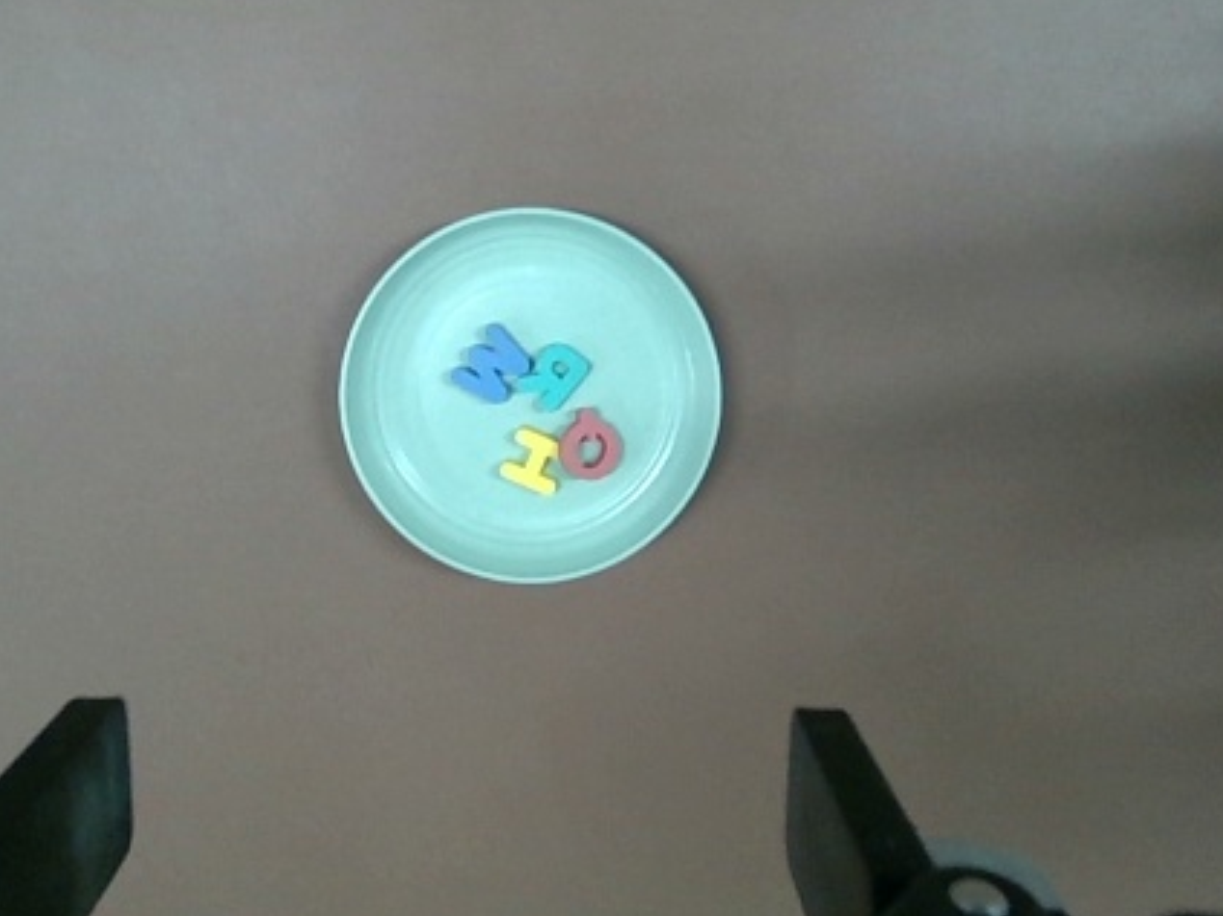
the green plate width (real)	20 cm
